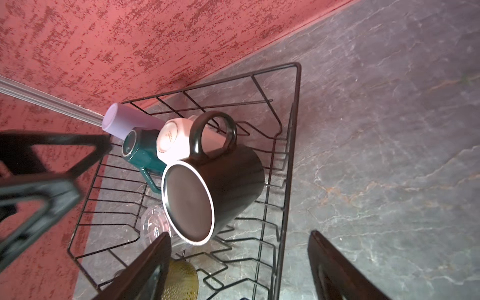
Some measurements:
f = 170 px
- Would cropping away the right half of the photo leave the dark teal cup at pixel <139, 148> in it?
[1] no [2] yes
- [2]
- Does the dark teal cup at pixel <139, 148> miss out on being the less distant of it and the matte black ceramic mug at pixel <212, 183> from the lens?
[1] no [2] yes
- [2]
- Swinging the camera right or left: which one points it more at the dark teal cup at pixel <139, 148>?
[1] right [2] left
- [2]
